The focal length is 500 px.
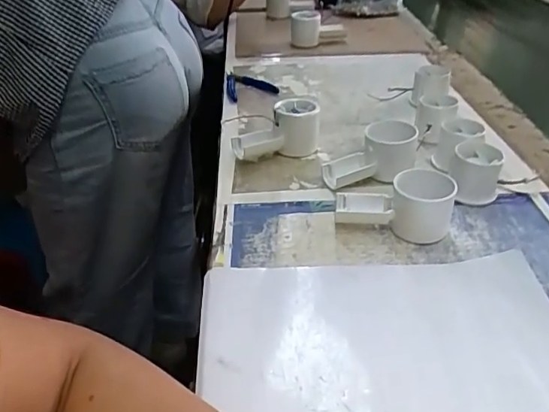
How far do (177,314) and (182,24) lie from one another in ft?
2.154

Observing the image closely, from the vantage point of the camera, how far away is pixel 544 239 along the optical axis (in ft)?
1.619

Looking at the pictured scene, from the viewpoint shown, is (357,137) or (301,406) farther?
(357,137)

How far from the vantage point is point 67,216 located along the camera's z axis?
744mm

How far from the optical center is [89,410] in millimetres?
285

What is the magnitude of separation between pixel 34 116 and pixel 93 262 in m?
0.275

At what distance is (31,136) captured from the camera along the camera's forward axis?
661 millimetres

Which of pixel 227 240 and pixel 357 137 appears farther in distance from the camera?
pixel 357 137

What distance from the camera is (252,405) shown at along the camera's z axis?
13.96 inches

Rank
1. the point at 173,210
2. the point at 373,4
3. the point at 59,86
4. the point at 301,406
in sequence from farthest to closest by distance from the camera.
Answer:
the point at 373,4
the point at 173,210
the point at 59,86
the point at 301,406

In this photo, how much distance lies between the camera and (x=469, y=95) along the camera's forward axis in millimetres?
794

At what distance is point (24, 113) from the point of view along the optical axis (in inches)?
25.22

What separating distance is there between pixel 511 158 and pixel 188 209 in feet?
2.263

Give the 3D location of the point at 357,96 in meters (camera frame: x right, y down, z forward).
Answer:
(0.132, -0.175, 0.805)

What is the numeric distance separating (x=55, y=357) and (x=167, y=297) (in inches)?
32.64

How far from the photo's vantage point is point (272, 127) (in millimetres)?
632

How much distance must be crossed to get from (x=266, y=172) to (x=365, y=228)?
0.499 feet

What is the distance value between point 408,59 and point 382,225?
53.4 centimetres

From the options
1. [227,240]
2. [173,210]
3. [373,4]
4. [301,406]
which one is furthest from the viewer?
[373,4]

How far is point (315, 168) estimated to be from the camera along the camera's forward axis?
0.617m

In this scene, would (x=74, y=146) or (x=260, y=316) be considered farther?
(x=74, y=146)

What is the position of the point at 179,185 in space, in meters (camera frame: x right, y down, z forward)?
(-0.182, -0.040, 0.968)

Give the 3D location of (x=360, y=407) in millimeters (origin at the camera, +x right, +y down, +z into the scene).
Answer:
(60, 140, 350)
